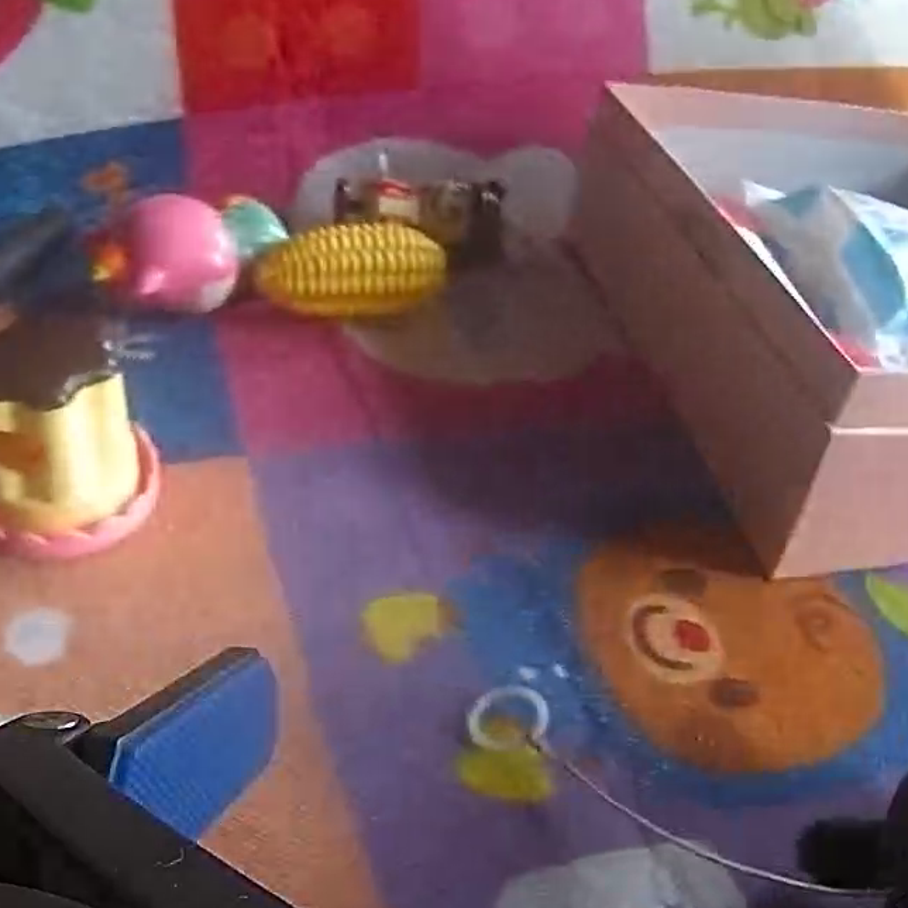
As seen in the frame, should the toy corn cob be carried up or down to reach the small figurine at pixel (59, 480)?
Down.
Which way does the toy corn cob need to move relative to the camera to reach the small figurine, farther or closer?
Closer.
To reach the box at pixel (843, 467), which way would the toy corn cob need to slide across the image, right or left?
Right.
